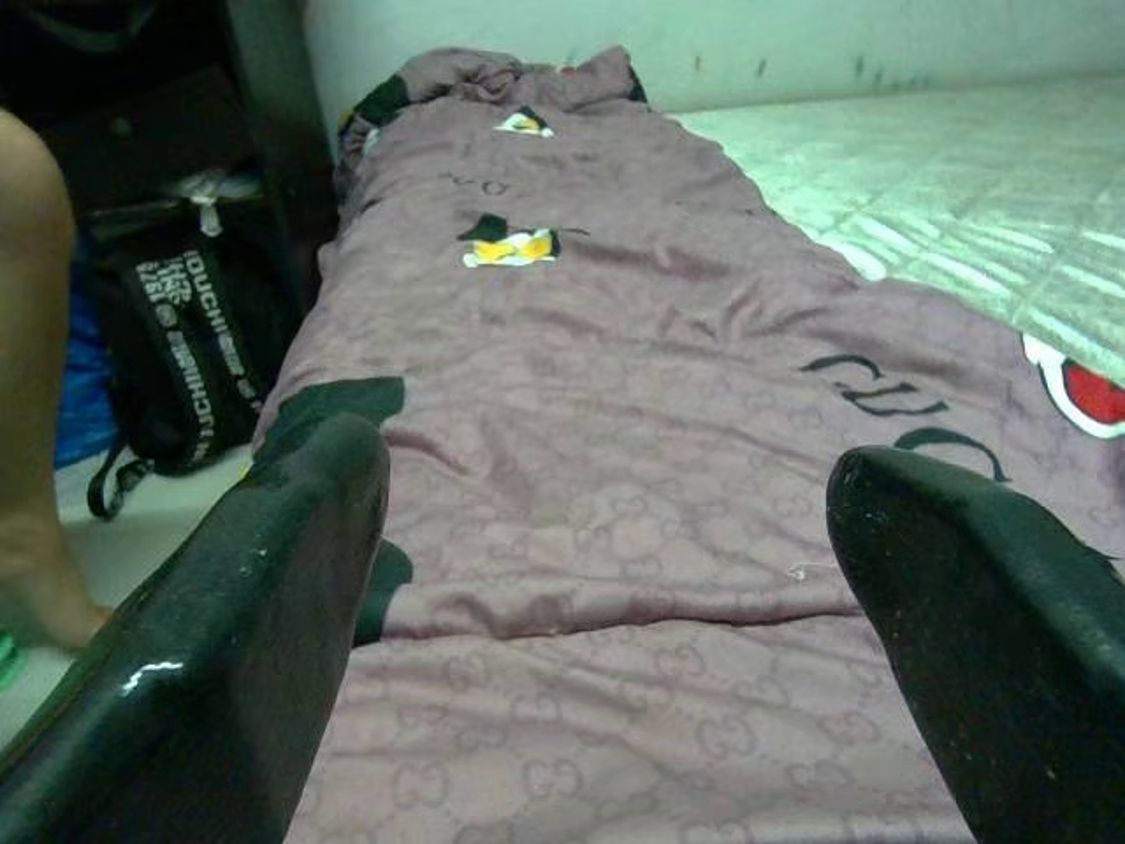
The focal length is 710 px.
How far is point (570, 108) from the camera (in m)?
1.140
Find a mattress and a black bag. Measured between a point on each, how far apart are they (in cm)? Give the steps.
Mattress: at (981, 194), depth ≈ 73.9 cm
Black bag: at (197, 317), depth ≈ 100.5 cm
Offset in the image plane ≈ 96.0 cm
Depth offset = 100.5 − 73.9 = 26.6 cm
Distance = √(offset in the image plane² + depth offset²) = √(96.0² + 26.6²) = 99.6 cm
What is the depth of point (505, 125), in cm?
98.9
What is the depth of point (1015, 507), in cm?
7.2
